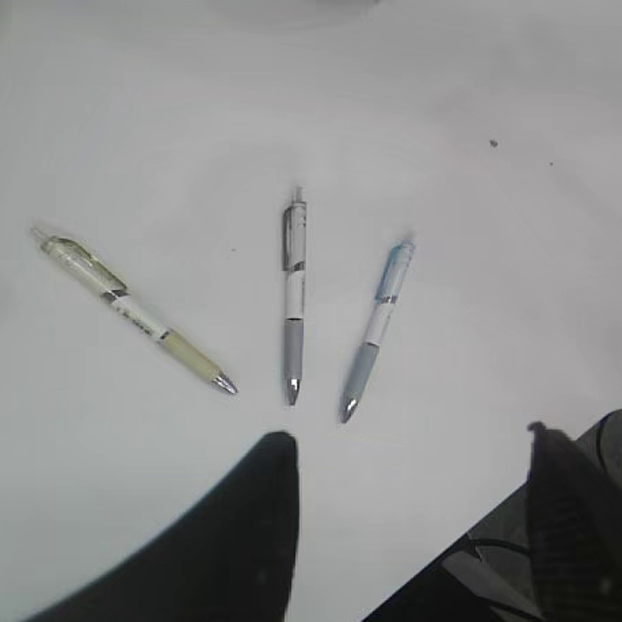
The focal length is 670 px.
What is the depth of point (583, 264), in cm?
55.8
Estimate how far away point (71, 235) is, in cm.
39.6
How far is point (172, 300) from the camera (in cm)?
41.2
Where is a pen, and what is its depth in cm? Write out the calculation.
Pixel: (67, 251)
Endpoints: (39, 229), (234, 392)
Apparent size = √((234 - 39)² + (392 - 229)²) = 254 px
True size ≈ 14.7 cm
Distance = focal length · true size / apparent size = 670 · 14.7 / 254 = 38.8 cm
